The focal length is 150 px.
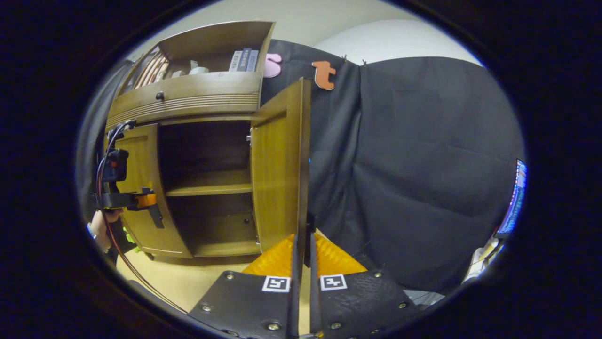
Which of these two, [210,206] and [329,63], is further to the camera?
[329,63]

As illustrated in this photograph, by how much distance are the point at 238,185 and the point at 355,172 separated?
2.288ft

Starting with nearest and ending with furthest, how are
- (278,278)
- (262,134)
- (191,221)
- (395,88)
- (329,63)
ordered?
(278,278) → (262,134) → (191,221) → (395,88) → (329,63)

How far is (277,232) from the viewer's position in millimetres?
185

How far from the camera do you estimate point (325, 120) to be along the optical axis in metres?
0.79

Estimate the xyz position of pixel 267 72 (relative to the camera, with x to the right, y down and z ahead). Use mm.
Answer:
(-186, -615, 625)

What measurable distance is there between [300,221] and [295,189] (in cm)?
3.2

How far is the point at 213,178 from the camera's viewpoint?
418 mm

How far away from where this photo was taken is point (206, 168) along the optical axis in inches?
21.00

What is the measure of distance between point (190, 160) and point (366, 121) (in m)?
0.94

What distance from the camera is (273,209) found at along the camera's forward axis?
0.634 ft

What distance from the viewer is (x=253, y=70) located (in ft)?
1.41

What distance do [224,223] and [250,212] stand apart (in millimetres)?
155

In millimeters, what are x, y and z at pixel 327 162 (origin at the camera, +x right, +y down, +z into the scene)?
(137, -67, 809)

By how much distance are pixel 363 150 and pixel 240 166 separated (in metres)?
0.67

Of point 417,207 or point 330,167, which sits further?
point 330,167

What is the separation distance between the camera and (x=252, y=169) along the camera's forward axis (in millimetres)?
314

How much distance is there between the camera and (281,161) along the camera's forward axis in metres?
0.15

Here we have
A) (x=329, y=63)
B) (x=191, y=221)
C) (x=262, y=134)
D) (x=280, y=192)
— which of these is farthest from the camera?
(x=329, y=63)

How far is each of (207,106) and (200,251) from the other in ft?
1.56

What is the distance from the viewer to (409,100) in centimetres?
54.9

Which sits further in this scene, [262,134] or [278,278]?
[262,134]

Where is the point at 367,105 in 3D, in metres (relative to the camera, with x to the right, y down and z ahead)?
(0.400, -0.469, 0.771)
